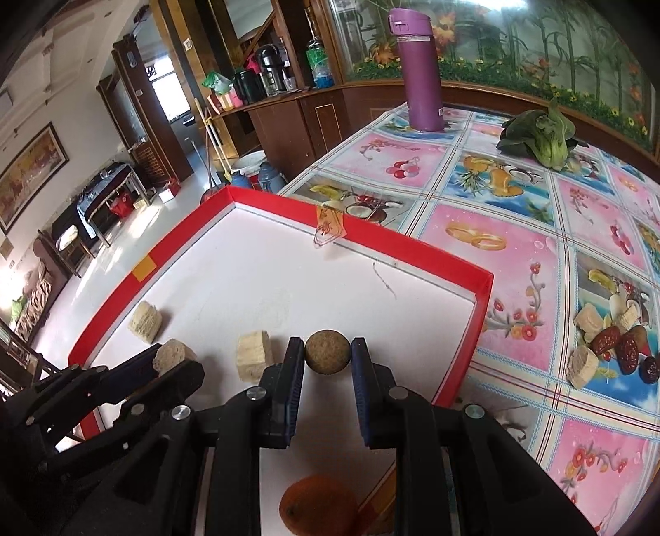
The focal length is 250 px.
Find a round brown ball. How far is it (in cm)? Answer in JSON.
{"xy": [327, 352], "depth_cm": 11.4}
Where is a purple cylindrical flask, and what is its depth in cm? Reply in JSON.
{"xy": [419, 69], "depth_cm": 26.9}
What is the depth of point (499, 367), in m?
0.12
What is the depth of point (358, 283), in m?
0.17
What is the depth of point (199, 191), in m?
2.40
